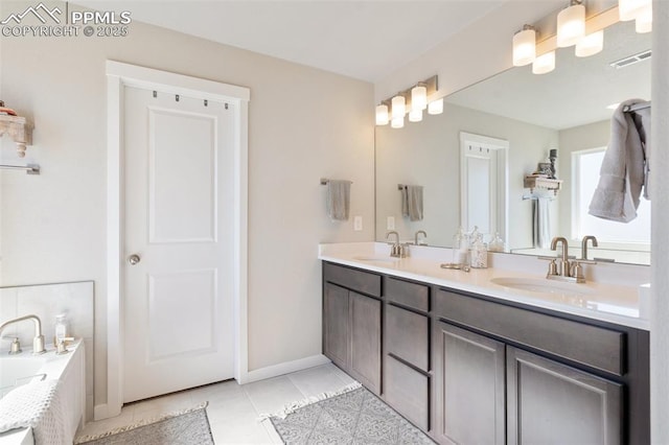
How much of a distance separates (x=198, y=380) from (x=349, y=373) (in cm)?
107

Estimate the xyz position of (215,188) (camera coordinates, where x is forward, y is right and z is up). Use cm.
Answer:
(229, -84, 24)

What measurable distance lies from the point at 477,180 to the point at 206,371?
2304 mm

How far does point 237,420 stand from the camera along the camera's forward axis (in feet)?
6.24

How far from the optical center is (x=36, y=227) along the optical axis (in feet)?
5.80

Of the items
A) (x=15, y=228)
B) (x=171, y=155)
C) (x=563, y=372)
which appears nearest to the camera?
(x=563, y=372)

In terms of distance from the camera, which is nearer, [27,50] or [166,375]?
[27,50]

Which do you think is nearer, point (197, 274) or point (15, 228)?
point (15, 228)

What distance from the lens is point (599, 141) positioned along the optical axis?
1.52 m

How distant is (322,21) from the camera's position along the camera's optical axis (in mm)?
2014

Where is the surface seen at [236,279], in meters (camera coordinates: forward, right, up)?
(2.34, -0.71, -0.41)

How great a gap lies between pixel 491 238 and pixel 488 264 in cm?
17

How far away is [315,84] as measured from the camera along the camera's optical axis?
2.62 meters

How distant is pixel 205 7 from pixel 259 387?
2.48 m

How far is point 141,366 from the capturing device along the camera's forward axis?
2.09 metres

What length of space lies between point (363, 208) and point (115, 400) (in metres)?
2.19

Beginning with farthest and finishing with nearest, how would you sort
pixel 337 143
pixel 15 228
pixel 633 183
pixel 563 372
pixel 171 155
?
pixel 337 143 > pixel 171 155 > pixel 15 228 > pixel 633 183 > pixel 563 372

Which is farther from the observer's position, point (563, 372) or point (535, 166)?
point (535, 166)

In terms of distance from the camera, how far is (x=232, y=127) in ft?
7.70

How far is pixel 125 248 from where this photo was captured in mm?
2031

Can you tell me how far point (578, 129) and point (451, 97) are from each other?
33.5 inches

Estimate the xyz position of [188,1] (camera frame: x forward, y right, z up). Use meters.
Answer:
(1.84, -0.83, 1.26)

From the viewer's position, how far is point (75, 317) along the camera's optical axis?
1.85 metres
